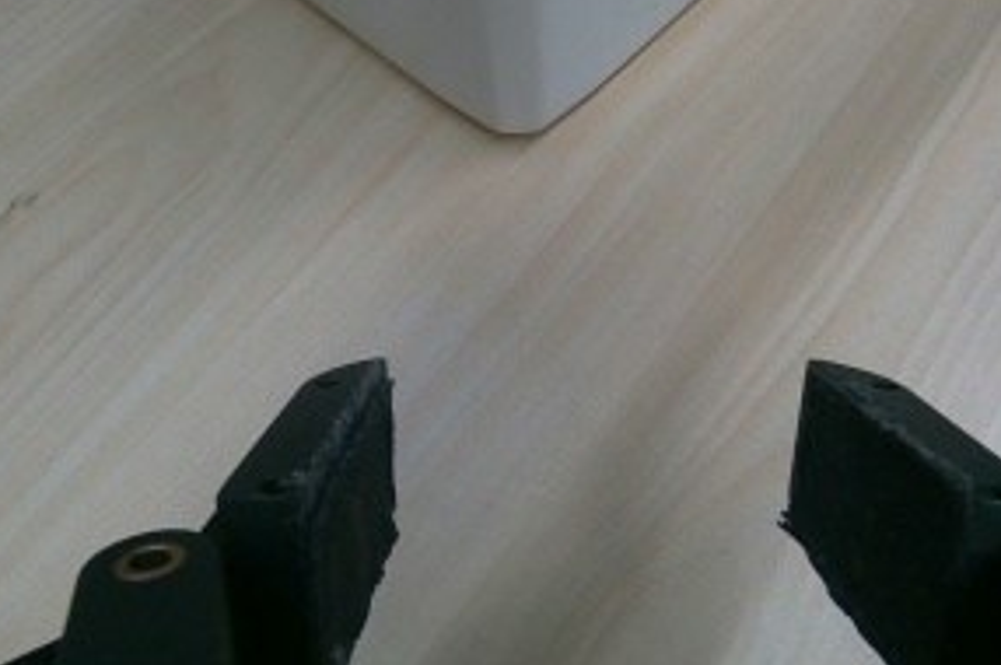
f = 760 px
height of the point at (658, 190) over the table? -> Its height is 0.0 cm.
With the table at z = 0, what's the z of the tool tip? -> The tips are 5.7 cm up.
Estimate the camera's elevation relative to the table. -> It's 16.5 cm up.
